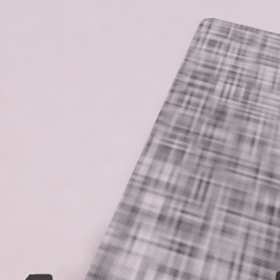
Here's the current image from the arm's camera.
Input: From the camera's point of view, is the spot at (84, 241) or the spot at (131, 110) farther away? Tell me briefly.
Output: Looks like the spot at (131, 110).
Input: does the spot at (177, 224) exceed 600 mm in distance from the camera
Answer yes or no.
Output: no
Input: Is the spot at (176, 185) nearer to the camera than the spot at (14, 29), or the other way round? Tell me briefly.
Output: The spot at (176, 185), I think.
Input: distance camera the spot at (44, 89)
[mm] No need to be exact. Tell me briefly.
Output: The depth is 327 mm.
Input: What depth would a depth sensor at the camera report for the spot at (9, 8)? [mm] No need to be exact. Tell me briefly.
Output: 384 mm or so.
Input: How long would a straight line from the spot at (84, 241) to the spot at (131, 110) be? [mm] No need to be exact. Tell me briefly.
Output: approx 99 mm
